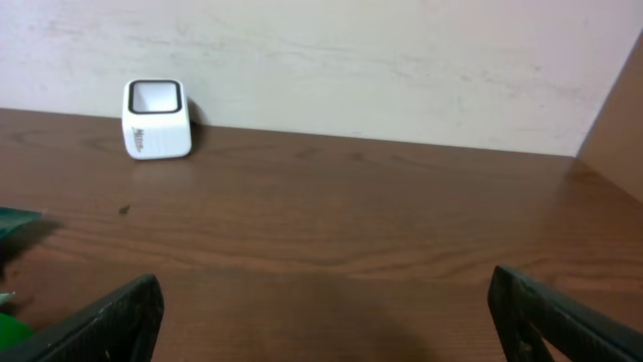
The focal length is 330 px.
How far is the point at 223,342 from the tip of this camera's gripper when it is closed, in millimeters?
190

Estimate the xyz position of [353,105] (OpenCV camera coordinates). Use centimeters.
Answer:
(6.1, -13.2, 57.7)

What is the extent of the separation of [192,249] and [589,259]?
0.441m

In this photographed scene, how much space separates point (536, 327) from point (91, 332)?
0.099 m

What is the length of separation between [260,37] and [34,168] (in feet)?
1.197

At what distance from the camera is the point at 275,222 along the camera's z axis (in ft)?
1.238

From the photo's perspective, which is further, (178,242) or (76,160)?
(76,160)

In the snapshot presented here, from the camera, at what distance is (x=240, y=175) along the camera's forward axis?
0.459 meters

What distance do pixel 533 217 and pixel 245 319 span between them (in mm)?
396

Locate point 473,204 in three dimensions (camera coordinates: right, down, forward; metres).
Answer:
(0.215, 0.035, 0.450)

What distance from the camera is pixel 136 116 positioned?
443 millimetres

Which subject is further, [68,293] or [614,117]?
[614,117]

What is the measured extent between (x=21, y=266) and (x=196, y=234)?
149 millimetres

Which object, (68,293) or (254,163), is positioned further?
(254,163)

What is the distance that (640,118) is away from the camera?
514 millimetres

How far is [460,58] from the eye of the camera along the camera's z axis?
53.6 cm

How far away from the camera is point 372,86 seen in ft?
1.838

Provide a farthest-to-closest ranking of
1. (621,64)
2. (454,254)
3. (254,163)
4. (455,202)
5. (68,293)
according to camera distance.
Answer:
(621,64) → (254,163) → (455,202) → (454,254) → (68,293)

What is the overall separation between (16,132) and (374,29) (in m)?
0.582

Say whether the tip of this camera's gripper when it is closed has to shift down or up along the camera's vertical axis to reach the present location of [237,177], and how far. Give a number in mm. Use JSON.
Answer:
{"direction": "up", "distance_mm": 38}

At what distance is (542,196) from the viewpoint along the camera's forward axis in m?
0.489

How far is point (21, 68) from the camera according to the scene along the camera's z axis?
1.787 feet

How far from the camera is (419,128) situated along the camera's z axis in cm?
59.9

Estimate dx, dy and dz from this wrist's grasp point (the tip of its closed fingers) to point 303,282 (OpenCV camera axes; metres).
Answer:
(-0.014, 0.061, 0.211)

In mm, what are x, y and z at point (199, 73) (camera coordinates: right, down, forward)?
(-201, -179, 550)

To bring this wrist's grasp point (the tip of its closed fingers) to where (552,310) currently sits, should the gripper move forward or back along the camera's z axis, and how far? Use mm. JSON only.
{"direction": "back", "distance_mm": 25}

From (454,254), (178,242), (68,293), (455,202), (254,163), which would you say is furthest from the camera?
(254,163)
